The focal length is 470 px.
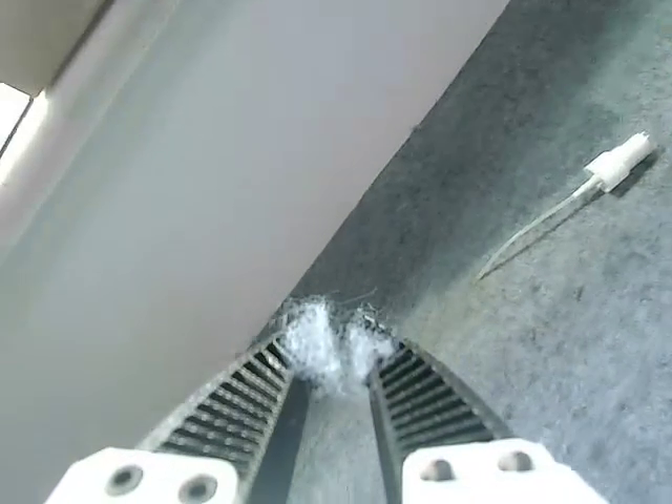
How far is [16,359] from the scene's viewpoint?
36.3 cm

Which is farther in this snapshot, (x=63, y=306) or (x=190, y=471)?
(x=63, y=306)

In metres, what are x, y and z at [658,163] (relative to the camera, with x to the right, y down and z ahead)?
(0.213, -0.060, 0.313)

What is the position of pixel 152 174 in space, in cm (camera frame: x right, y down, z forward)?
(-13.2, -5.7, 34.2)

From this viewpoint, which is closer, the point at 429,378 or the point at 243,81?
the point at 429,378

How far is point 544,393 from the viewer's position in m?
0.307

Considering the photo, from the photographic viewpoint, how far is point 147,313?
404 millimetres

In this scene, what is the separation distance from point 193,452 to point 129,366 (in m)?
0.381

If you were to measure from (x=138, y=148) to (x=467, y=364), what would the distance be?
0.911 ft

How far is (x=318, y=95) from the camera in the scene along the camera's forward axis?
1.250 feet

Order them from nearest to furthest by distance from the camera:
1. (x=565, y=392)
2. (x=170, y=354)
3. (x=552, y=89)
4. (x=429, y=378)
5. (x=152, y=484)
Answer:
(x=152, y=484), (x=429, y=378), (x=565, y=392), (x=552, y=89), (x=170, y=354)

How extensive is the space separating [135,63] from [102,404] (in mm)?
302

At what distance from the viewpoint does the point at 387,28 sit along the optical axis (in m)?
0.384

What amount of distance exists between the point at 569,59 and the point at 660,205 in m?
0.148

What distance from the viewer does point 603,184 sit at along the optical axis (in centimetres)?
32.4

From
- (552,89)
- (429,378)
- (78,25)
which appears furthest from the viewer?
(552,89)

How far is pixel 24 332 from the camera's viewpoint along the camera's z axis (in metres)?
0.354

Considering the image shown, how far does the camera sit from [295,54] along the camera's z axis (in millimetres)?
352

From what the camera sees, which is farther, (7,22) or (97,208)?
(97,208)

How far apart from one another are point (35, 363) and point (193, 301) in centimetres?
12.8

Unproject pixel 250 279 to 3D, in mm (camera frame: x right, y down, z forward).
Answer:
(-80, 25, 445)

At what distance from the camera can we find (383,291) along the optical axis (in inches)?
16.14

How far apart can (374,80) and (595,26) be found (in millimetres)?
179
